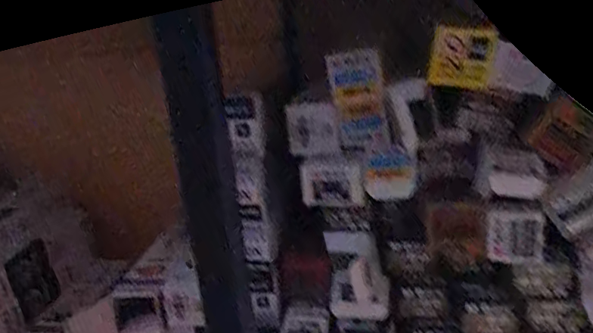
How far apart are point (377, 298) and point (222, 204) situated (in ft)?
0.518

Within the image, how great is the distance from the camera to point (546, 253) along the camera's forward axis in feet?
1.404

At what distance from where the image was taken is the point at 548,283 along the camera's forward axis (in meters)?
0.437

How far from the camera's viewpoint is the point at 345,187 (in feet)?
1.499

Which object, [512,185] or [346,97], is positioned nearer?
[512,185]

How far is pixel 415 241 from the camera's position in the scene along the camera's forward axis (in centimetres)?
47.9

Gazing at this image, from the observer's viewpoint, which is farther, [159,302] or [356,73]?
[159,302]

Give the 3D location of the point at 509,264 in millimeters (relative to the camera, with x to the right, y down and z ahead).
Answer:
(170, 78, 435)

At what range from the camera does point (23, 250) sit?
1.876 feet

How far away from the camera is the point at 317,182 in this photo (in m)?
0.466

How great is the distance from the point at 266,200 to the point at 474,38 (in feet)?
0.711

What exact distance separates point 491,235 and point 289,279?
0.610 feet

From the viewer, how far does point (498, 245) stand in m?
0.435

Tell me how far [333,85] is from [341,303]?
19.1 cm

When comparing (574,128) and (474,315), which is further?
(474,315)

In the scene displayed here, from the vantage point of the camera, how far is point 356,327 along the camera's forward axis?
48.9cm

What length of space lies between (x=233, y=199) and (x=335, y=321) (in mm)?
147

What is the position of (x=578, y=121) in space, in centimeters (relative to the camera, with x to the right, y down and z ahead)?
(21.5, -3.4, 41.7)

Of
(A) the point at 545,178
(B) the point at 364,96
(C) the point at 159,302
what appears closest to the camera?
(A) the point at 545,178

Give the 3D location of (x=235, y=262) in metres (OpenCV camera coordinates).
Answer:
(-0.055, 0.087, 0.492)

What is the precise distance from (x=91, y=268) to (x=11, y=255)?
0.322 feet

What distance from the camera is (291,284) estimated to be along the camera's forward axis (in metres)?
0.511

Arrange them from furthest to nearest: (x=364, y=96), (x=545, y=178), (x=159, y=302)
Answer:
(x=159, y=302) → (x=364, y=96) → (x=545, y=178)
